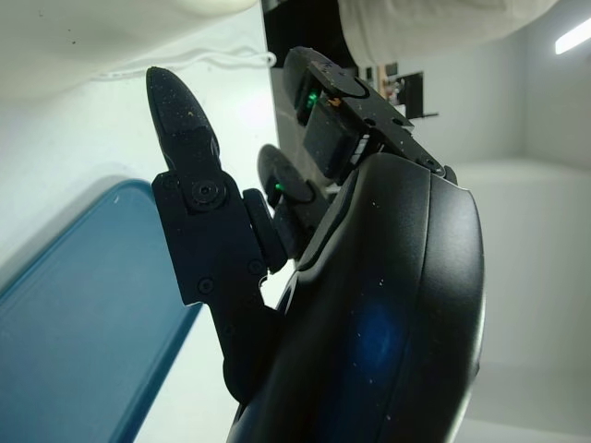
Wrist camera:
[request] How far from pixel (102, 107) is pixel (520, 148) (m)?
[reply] 4.656 metres
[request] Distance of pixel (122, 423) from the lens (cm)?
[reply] 24.6 centimetres
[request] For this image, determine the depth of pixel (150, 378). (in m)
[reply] 0.276 metres
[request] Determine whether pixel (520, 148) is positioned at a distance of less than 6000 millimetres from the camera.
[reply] yes
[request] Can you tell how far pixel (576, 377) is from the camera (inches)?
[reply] 127.7 inches
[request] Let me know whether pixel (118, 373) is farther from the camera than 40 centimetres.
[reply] no
